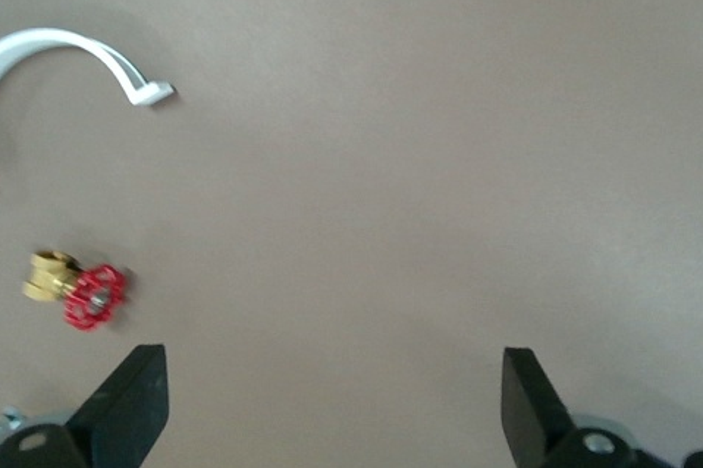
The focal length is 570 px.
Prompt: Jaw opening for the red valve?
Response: Just about 3.5 cm.

